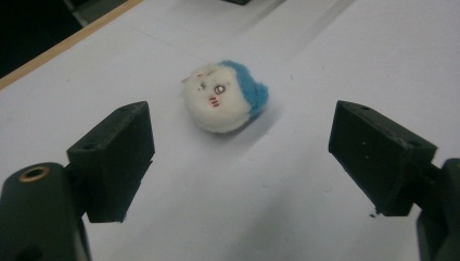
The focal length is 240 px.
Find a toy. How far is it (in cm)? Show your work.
Position in the image: (224, 96)
Edge pixels: (192, 116), (251, 76)
Size in pixels = √((251 − 192)² + (116 − 76)²) = 71 px
True size ≈ 5.0 cm
Distance from the camera = focal length × true size / size in pixels = 240 × 5.0 / 71 = 16.9 cm
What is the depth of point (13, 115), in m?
0.267
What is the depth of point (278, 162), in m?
0.156
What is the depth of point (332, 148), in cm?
10.1
